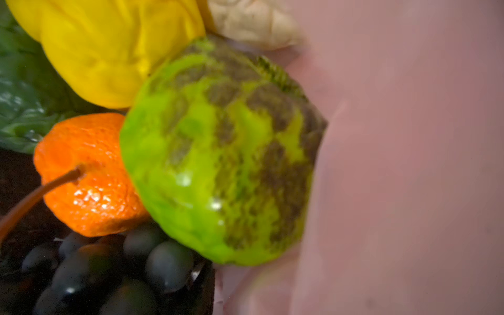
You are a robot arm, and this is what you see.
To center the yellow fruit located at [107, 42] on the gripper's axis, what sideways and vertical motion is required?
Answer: Left 4.7 cm and up 9.7 cm
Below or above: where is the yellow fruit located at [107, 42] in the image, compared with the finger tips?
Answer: Above
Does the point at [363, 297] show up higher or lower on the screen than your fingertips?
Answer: Lower
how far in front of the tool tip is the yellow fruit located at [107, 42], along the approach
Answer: About 1.5 cm
